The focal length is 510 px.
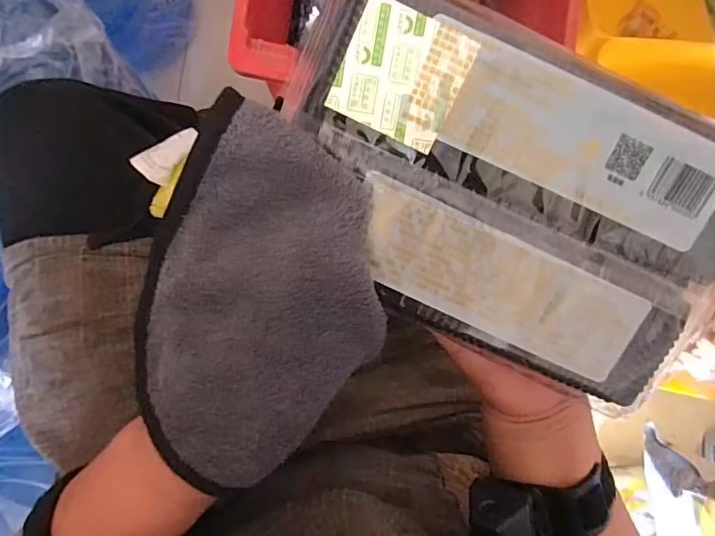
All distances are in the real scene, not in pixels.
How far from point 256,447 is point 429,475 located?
0.183 metres

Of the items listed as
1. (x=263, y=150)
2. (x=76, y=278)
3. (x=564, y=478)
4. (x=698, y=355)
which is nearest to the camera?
(x=263, y=150)

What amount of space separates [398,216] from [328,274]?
40 millimetres

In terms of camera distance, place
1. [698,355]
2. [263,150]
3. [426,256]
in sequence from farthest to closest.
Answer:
[698,355] > [426,256] > [263,150]

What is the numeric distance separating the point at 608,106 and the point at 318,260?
12.5 centimetres

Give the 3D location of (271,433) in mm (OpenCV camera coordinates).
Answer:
(-38, 74, 230)

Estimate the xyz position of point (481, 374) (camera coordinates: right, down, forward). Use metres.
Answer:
(0.066, 0.057, 0.270)

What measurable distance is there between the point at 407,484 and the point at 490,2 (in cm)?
92.1

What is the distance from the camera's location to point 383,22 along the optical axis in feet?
0.637

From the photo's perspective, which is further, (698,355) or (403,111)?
(698,355)

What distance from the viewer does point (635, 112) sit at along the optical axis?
0.192 metres

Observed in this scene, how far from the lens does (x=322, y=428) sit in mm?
365

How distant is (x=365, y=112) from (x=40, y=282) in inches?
12.90

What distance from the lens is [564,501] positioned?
0.947 ft

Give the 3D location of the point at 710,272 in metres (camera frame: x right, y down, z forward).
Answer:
(0.146, 0.002, 0.208)

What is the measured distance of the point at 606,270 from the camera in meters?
0.211

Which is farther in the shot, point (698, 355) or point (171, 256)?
point (698, 355)

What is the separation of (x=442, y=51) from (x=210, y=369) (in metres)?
0.158

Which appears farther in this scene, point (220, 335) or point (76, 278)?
point (76, 278)

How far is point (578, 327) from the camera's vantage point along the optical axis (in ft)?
0.717

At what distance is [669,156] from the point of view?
19.7cm

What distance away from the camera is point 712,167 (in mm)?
196

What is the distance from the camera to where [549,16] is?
703 millimetres
